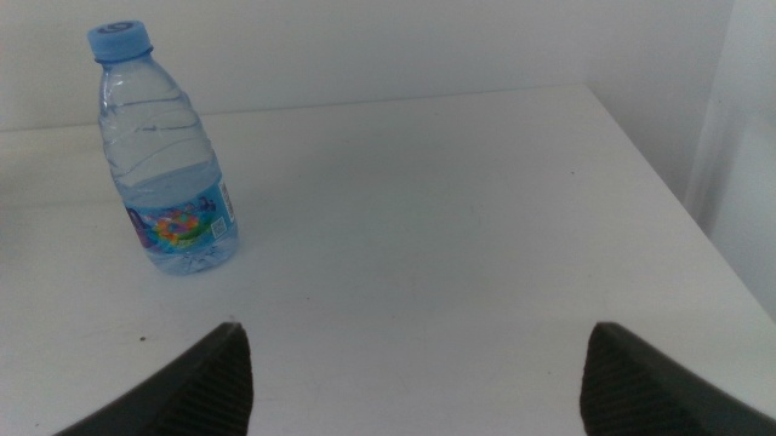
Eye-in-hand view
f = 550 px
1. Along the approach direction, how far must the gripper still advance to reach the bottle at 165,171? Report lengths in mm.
225 millimetres
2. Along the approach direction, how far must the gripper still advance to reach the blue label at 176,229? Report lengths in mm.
229 millimetres
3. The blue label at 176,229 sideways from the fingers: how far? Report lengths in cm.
left by 14.3 centimetres
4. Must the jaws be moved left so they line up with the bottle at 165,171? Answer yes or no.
yes
